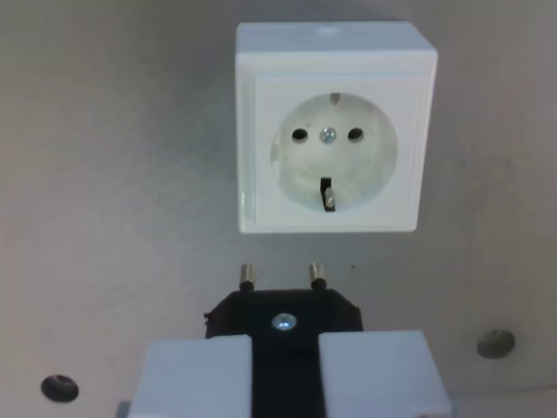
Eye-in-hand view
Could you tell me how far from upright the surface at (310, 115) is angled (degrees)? 64
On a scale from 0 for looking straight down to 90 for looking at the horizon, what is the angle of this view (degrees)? 28
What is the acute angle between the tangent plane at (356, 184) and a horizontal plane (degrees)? 73
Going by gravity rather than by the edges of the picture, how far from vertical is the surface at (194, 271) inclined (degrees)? 90
